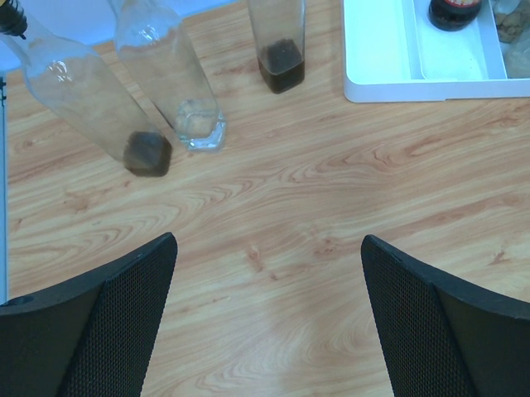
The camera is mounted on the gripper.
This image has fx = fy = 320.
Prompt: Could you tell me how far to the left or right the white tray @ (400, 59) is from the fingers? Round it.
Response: 19 centimetres to the right.

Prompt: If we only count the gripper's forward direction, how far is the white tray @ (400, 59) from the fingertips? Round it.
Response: About 37 centimetres.

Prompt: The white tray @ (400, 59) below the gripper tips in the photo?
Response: No.

